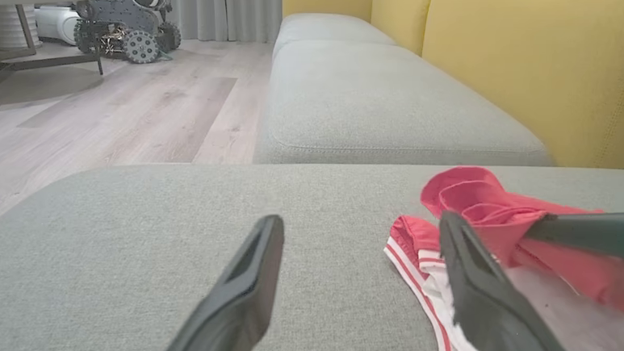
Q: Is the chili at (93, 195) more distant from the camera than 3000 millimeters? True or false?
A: I don't see any chili in this image.
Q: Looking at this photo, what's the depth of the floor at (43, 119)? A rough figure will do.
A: About 1709 millimeters from the camera.
